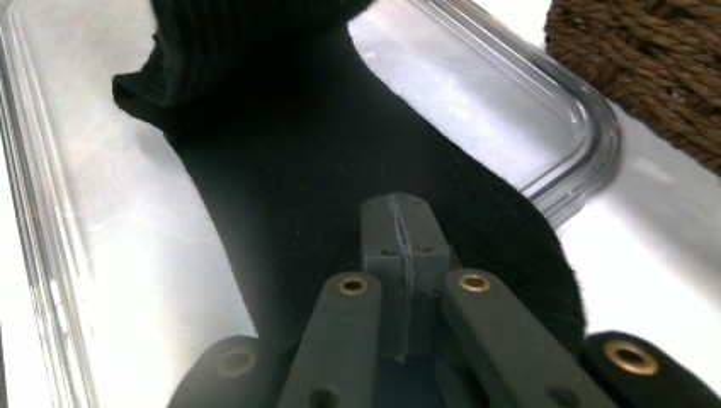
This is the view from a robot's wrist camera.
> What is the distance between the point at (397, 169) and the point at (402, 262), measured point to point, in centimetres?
4.9 centimetres
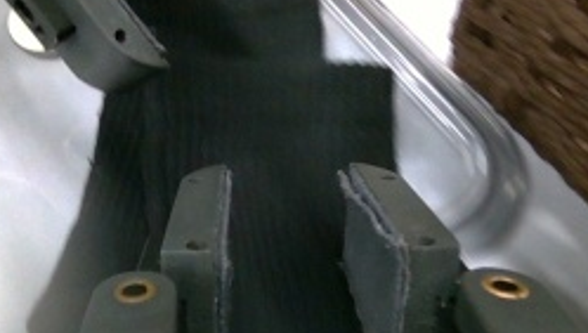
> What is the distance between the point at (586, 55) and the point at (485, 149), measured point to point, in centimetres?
3.7 centimetres
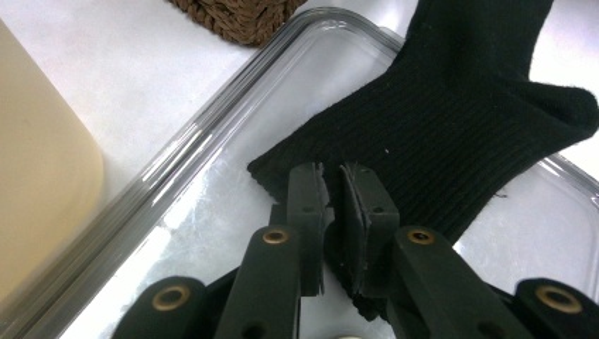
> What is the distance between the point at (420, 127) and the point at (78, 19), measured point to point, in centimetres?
15.1 centimetres
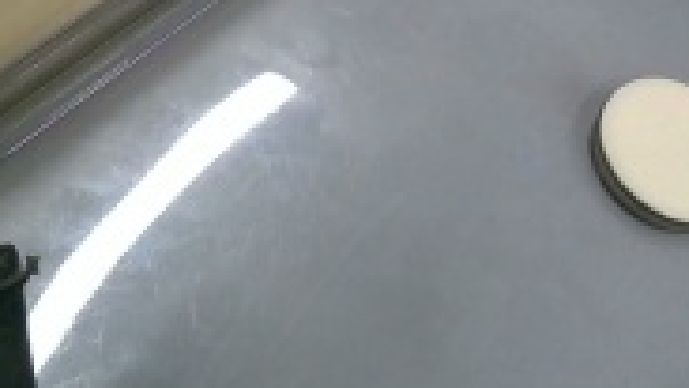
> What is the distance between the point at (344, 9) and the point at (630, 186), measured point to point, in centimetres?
7.1 centimetres
